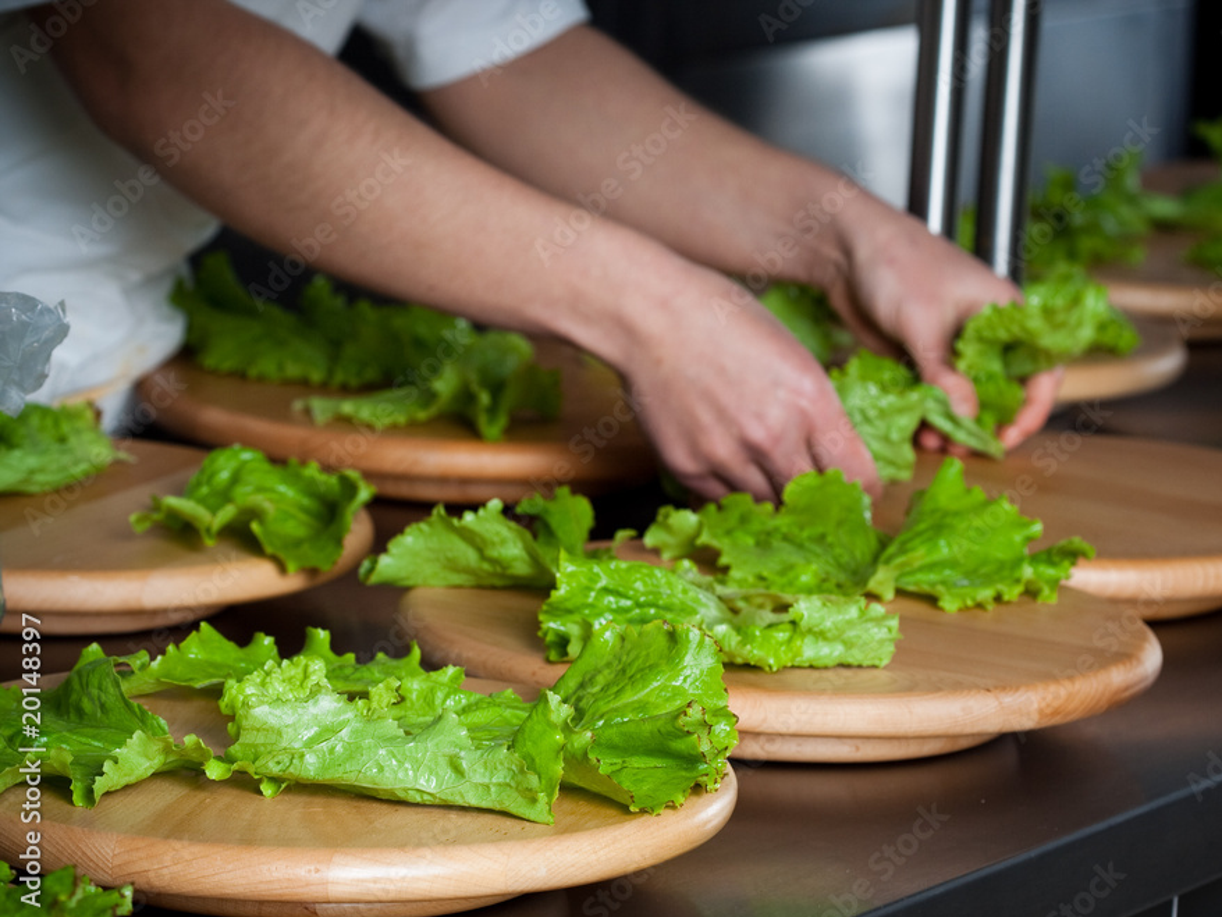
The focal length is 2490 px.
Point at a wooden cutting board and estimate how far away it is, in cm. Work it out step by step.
Location: (863, 704)
Edges: (423, 649), (1147, 682)
Size in pixels = √((1147 − 423)² + (682 − 649)²) = 725 px
Physical size ≈ 31.0 cm
Distance from the camera = focal length × physical size ÷ size in pixels = 2490 × 31.0 ÷ 725 = 106.5 cm
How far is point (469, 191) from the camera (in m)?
1.20
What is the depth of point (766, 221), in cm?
144.4
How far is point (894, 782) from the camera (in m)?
1.05
